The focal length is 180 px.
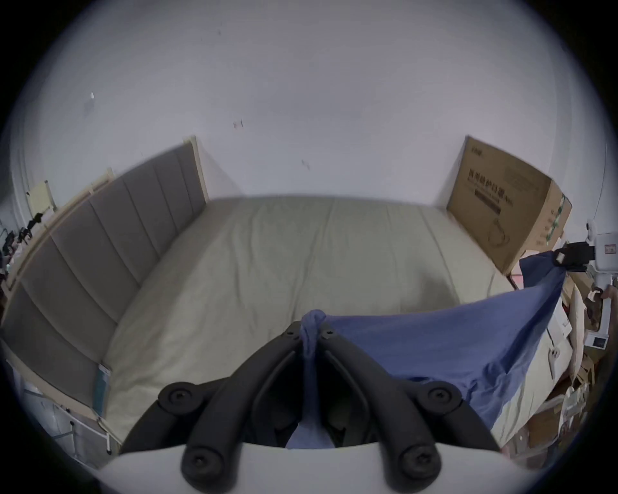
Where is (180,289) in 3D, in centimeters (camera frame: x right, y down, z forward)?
(-39.1, 12.7, 45.7)

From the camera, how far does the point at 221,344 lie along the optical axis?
350 mm

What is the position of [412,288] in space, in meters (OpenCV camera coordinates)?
(0.305, 0.121, 0.481)

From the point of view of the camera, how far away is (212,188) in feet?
3.014

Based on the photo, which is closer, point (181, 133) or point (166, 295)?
point (166, 295)

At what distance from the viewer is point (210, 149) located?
778mm

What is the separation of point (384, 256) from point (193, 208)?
34.99 inches

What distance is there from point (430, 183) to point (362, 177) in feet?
1.406

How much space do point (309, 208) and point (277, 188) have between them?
241mm

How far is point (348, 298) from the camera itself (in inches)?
18.21

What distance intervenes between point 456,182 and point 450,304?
33.44 inches

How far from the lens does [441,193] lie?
2.975ft

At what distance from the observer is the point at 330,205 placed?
85.9 cm

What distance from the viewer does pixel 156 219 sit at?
539mm

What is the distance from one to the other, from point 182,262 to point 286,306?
0.414m

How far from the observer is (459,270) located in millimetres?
532

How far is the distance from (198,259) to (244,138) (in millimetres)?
615

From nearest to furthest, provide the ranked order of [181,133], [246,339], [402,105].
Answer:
[246,339] < [402,105] < [181,133]

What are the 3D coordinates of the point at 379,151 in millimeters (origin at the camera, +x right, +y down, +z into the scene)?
(349, -484, 794)

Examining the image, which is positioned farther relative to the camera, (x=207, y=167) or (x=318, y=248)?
(x=207, y=167)

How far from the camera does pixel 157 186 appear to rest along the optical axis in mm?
523

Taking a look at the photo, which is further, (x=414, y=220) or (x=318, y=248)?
(x=414, y=220)

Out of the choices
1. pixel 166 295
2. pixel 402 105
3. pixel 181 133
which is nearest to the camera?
pixel 166 295
